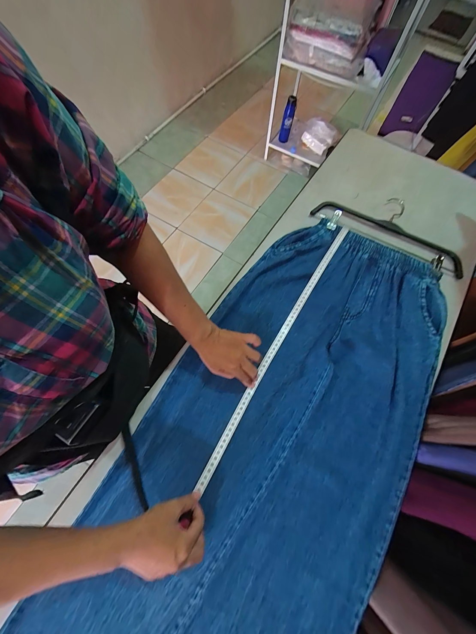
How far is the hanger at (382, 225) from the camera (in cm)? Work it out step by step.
Edges: (319, 204), (462, 266)
Physical size ≈ 37.9 cm
Apparent size = √((462 − 319)² + (266 − 204)²) = 156 px
Focal length ≈ 240 px
Distance = focal length × physical size / apparent size = 240 × 37.9 / 156 = 58.3 cm
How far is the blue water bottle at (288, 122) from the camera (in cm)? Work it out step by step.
Edges: (293, 95), (282, 143)
Physical size ≈ 30.9 cm
Apparent size = √((293 − 282)² + (143 − 95)²) = 49 px
Distance = focal length × physical size / apparent size = 240 × 30.9 / 49 = 151.3 cm
